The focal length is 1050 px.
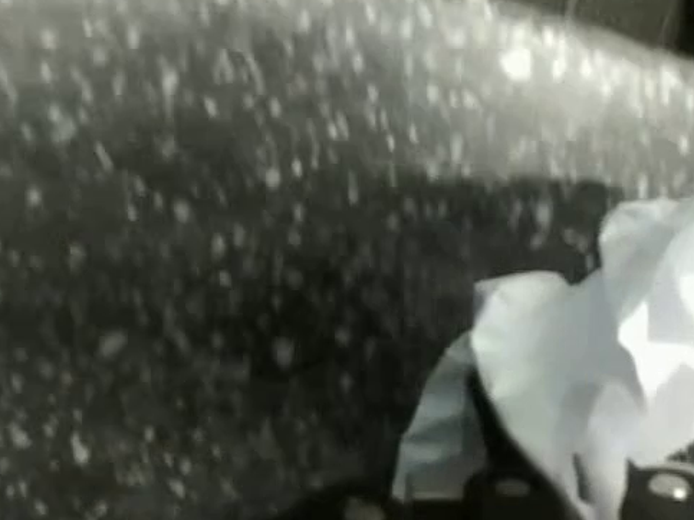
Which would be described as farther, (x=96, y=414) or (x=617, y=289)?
(x=96, y=414)

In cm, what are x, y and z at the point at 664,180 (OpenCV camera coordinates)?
(5.4, -1.4, 18.1)

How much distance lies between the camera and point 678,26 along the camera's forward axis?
1.106m

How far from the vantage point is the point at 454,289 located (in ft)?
0.579

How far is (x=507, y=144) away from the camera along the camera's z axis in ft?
0.569

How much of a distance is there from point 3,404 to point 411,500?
6.7 cm

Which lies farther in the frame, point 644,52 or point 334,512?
point 644,52

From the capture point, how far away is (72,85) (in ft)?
0.514

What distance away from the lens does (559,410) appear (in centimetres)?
14.2

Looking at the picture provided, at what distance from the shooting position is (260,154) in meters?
0.165

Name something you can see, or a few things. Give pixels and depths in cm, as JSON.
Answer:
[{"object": "crumpled white paper tissue", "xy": [622, 348], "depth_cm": 13.8}]

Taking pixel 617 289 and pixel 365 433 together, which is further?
pixel 365 433

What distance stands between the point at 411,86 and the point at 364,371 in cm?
4.7

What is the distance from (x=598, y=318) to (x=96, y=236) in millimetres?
76

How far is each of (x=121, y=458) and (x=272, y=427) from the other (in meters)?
0.025

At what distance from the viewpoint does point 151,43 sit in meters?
0.158

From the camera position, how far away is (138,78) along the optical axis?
15.9 cm

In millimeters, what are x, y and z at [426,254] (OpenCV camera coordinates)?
(13, -1, 174)
